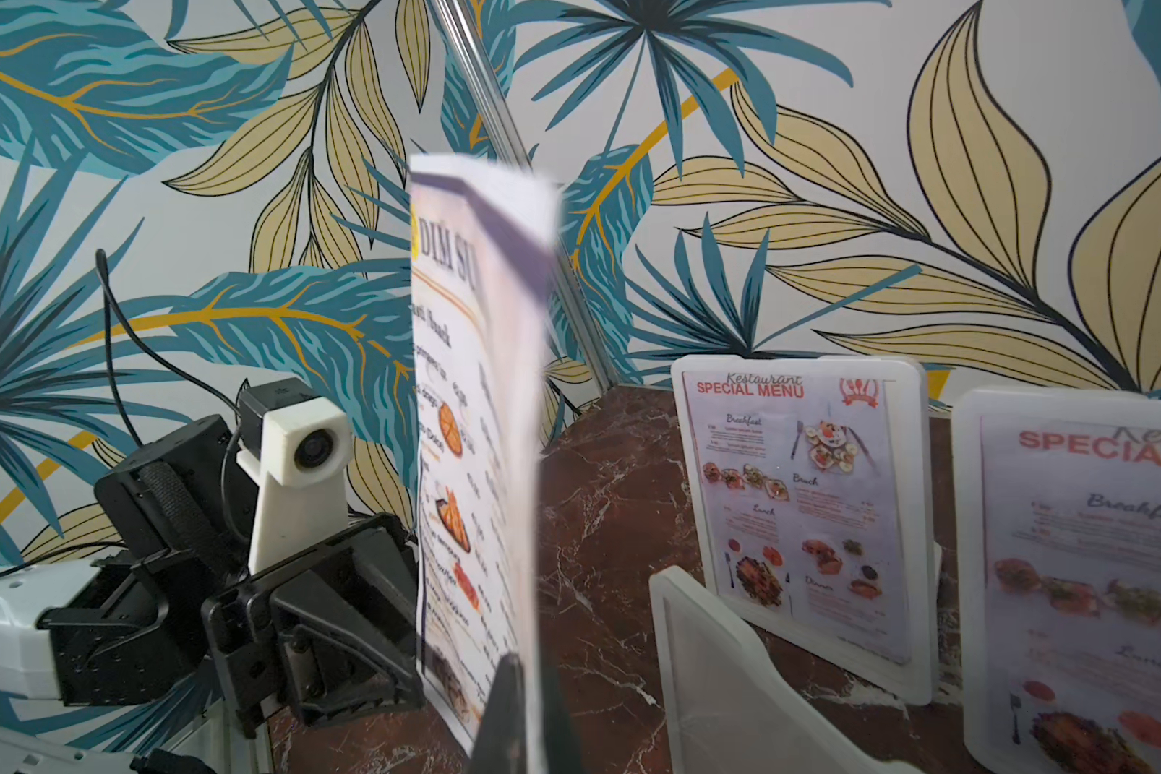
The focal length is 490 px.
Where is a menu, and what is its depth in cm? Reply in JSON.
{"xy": [791, 434], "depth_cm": 33.8}
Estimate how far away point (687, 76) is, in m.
0.565
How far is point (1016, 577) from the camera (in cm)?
23.9
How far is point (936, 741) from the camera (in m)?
0.304
